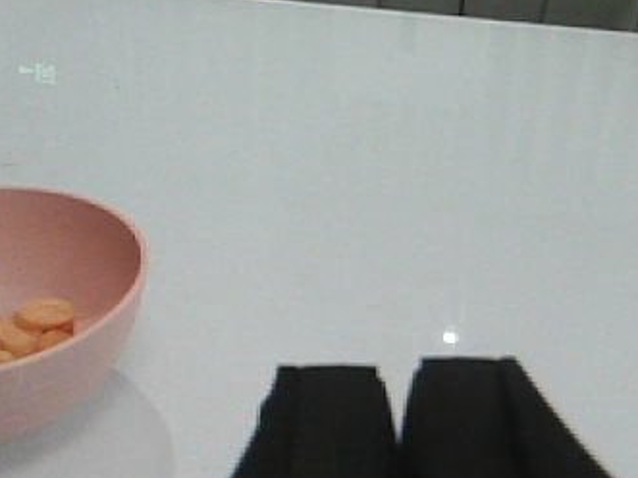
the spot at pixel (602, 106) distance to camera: 70.2 cm.
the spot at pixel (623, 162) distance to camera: 61.9 cm.
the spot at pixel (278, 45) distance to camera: 78.6 cm.
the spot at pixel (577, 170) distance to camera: 60.3 cm.
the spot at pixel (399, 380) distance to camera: 41.1 cm.
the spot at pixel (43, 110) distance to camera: 64.3 cm.
